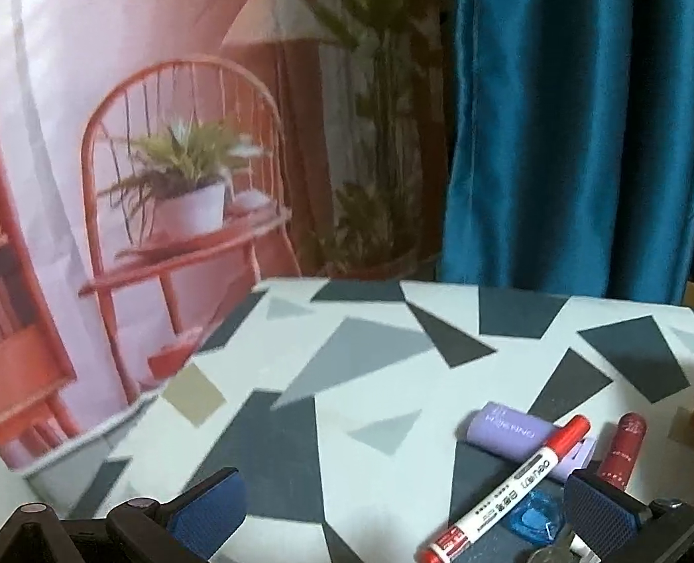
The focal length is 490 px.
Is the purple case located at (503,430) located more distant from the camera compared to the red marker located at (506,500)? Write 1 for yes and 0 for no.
1
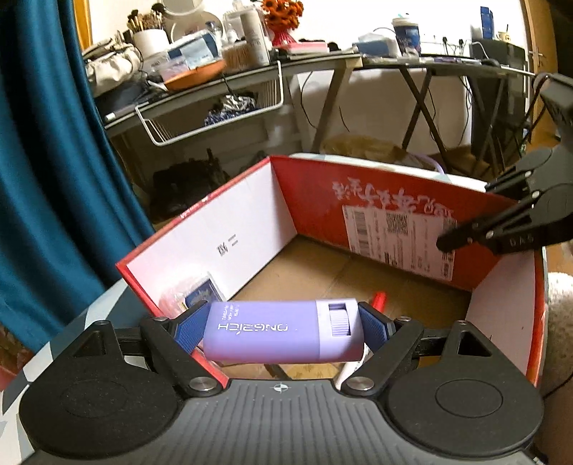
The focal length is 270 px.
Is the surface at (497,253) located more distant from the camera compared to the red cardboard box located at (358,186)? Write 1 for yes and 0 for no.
0
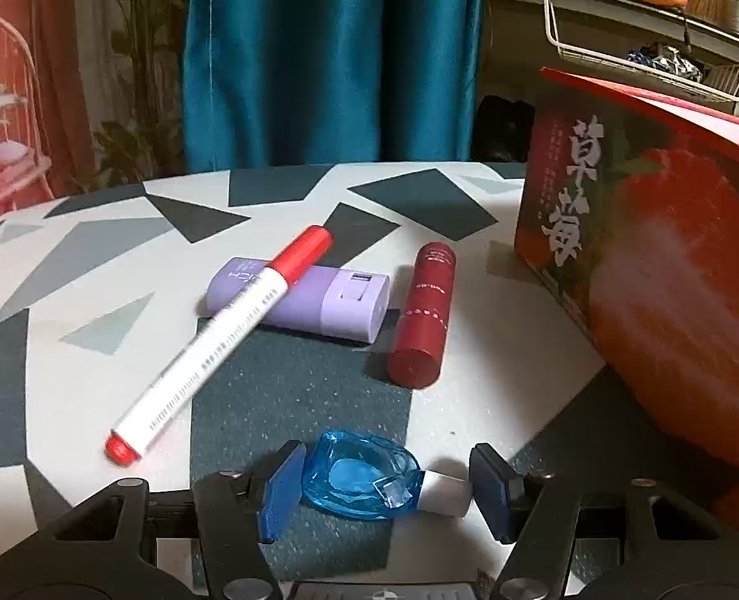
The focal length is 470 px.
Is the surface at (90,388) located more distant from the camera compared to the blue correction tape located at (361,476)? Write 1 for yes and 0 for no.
1
